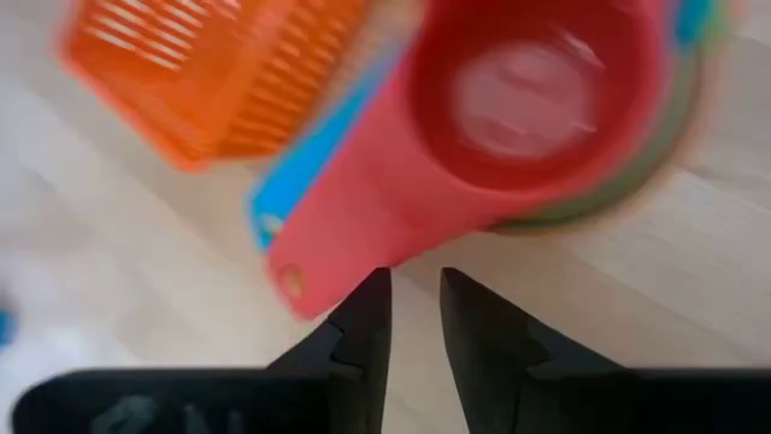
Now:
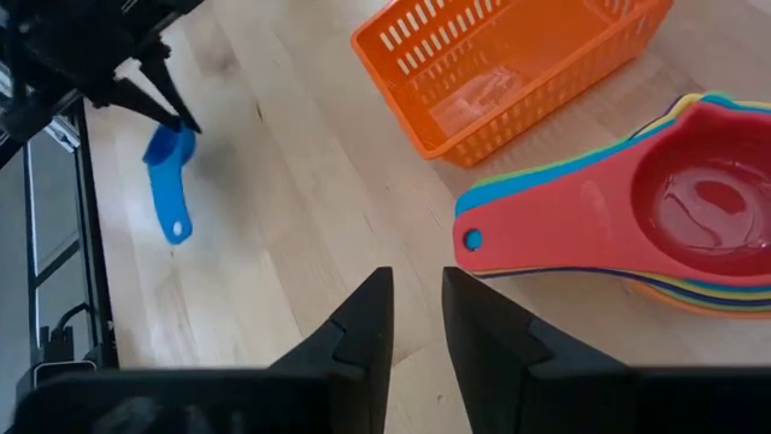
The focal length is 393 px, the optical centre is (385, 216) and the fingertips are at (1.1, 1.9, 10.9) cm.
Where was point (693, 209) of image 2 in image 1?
[504, 110]
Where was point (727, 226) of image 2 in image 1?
[545, 114]
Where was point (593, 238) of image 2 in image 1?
[397, 213]
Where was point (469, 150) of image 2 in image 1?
[254, 134]
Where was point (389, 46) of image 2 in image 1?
[123, 45]
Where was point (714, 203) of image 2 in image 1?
[525, 87]
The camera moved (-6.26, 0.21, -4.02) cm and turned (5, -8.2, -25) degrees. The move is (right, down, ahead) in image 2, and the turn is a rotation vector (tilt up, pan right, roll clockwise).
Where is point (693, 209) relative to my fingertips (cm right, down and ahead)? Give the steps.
In image 1: (504, 110)
Lens distortion: small
With the camera's turn undone = (504, 110) rotated by (-5, 8.2, 25) degrees = (594, 215)
Disparity in x = 594 - 693 = -99 px
Pixels from centre = 594 - 385 = 209 px
Depth = (focal length * move right - pixels from centre * move ahead) / disparity = (393 * (-6.26) - 209 * (-4.02)) / (-99) = (-2460.18 - (-840.18)) / (-99) = -1620 / (-99) = 16.4 cm
Right of the camera = (x - centre x) * depth / focal length = (693 - 385) * 16.4 / 393 = 12.9 cm
Down from the camera = (y - centre y) * depth / focal length = (209 - 216) * 16.4 / 393 = -0.3 cm
From the fingertips = (right, down, depth) - fingertips = (12.9, -0.3, 16.4) - (1.1, 1.9, 10.9) = (11.8, -2.2, 5.5) cm
Between the fingers? no
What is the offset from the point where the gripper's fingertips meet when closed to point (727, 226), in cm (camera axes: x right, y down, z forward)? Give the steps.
In image 1: (545, 114)
Lens distortion: small
With the camera's turn undone = (545, 114) rotated by (-5, 8.2, 25) degrees = (635, 237)
Disparity in x = 635 - 727 = -92 px
Pixels from centre = 635 - 385 = 250 px
Depth = (focal length * move right - pixels from centre * move ahead) / disparity = (393 * (-6.26) - 250 * (-4.02)) / (-92) = (-2460.18 - (-1005)) / (-92) = -1455.18 / (-92) = 15.8 cm
Right of the camera ~ 13.9 cm
Down from the camera ~ 0.4 cm
From the fingertips = (right, down, depth) - fingertips = (13.9, 0.4, 15.8) - (1.1, 1.9, 10.9) = (12.8, -1.5, 4.9) cm
Between the fingers? no
